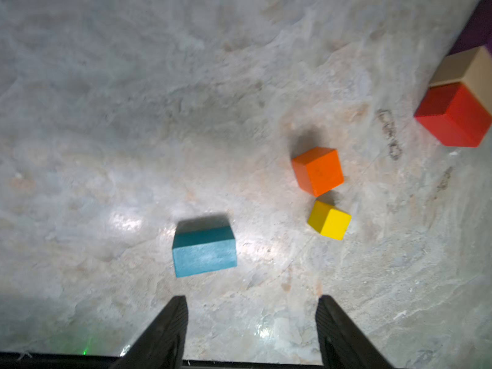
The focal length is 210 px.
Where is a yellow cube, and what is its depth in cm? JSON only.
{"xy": [329, 220], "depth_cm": 18.6}
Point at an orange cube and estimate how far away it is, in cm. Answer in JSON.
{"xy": [318, 171], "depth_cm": 16.6}
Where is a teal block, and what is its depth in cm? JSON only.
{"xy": [204, 252], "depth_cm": 16.5}
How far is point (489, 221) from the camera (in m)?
0.276
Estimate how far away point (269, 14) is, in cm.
15.9
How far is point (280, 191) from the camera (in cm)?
19.5
